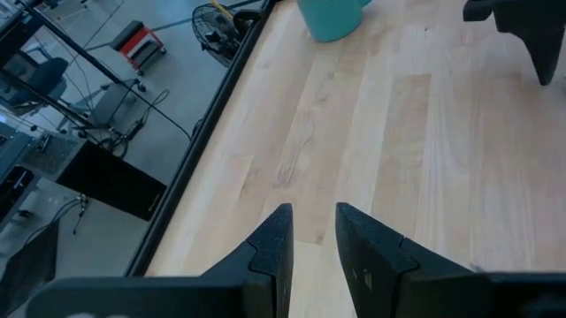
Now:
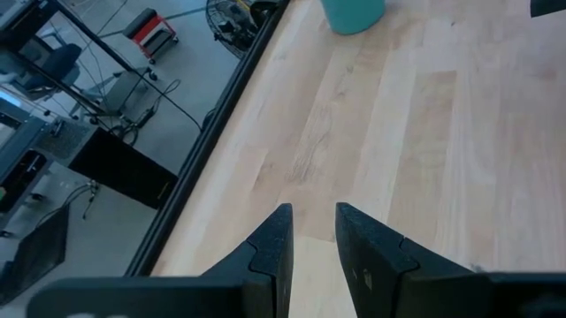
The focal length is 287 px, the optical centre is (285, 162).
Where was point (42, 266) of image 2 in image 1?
[30, 285]
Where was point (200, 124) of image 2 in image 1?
[189, 133]
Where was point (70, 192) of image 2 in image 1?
[59, 207]
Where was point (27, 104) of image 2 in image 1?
[13, 120]
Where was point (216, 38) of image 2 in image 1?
[203, 48]
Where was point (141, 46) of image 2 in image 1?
[128, 58]
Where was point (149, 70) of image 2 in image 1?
[137, 81]
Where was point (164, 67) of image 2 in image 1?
[153, 78]
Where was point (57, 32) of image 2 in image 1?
[43, 46]
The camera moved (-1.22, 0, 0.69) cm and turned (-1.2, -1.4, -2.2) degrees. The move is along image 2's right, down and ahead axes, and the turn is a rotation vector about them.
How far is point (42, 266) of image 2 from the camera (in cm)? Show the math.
In image 1: (30, 285)
Lens distortion: small
Without the rotation = (30, 285) rotated by (1.2, 1.4, 2.2) degrees = (40, 266)
Shift in x = 40 - 42 = -2 px, too small to triangulate
Depth by eye ≈ 213.9 cm
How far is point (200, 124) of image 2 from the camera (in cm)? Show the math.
In image 1: (189, 133)
Lens distortion: small
Without the rotation = (189, 133) rotated by (1.2, 1.4, 2.2) degrees = (198, 124)
Shift in x = 198 - 200 = -2 px, too small to triangulate
Depth by eye ≈ 222.9 cm
